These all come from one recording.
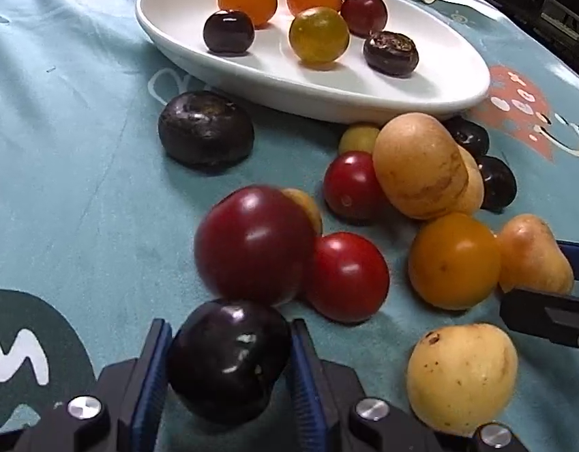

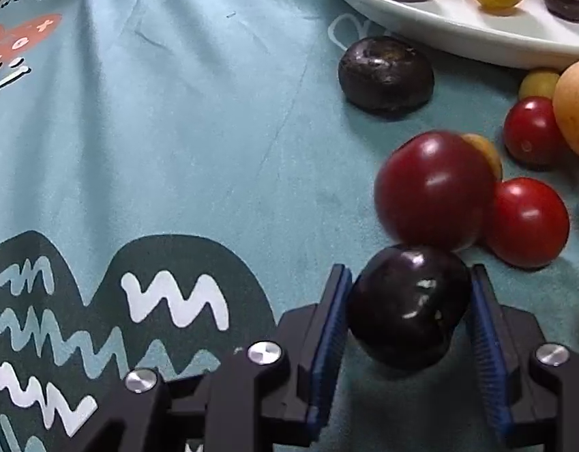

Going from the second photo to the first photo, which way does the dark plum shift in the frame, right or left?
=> Left.
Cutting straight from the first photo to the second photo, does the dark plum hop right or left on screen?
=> Right.
